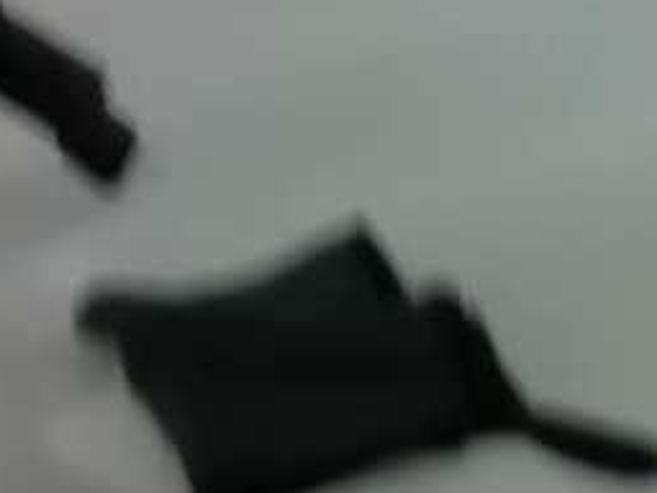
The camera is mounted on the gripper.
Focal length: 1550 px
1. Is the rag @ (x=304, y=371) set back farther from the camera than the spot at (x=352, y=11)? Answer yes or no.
No.
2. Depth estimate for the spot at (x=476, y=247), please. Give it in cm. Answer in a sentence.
Seen from the camera, the spot at (x=476, y=247) lies at a depth of 50.7 centimetres.
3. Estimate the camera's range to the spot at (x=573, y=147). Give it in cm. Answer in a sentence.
The spot at (x=573, y=147) sits 55.9 centimetres from the camera.
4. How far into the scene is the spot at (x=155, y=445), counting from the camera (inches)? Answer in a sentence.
The spot at (x=155, y=445) sits 17.2 inches from the camera.
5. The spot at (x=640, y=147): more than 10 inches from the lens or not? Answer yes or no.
Yes.
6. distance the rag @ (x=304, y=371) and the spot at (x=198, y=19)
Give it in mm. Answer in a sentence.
As the crow flies, the rag @ (x=304, y=371) to the spot at (x=198, y=19) is 278 millimetres.
